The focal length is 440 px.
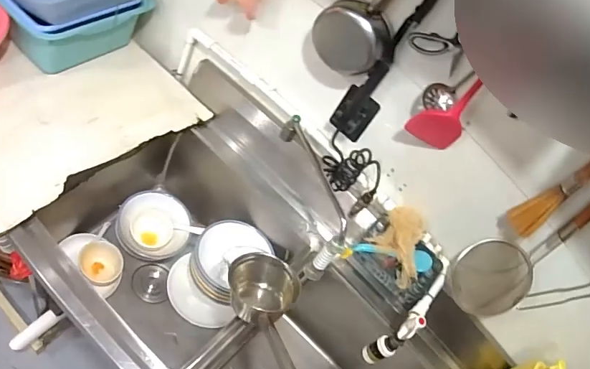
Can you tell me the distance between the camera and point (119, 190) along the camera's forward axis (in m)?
1.151

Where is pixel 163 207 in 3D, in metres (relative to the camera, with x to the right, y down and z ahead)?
(-0.339, 0.054, 1.107)

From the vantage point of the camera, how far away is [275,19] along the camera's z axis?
95.6cm

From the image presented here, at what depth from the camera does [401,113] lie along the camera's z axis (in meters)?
0.887

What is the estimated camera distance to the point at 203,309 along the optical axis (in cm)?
107.6

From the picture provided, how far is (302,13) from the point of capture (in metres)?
0.915

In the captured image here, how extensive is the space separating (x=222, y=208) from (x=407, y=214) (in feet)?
1.666

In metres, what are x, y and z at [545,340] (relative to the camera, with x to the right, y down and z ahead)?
(0.686, 0.385, 0.998)

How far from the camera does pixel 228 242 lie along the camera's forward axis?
1038 millimetres

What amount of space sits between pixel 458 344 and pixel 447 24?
745 mm

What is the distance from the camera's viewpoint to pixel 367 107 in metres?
0.911

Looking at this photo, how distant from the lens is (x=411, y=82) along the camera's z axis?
2.714ft

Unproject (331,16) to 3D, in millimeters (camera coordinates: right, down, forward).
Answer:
(74, -334, 826)

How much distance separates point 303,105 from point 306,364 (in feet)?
2.257

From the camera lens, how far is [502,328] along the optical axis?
103.8 cm
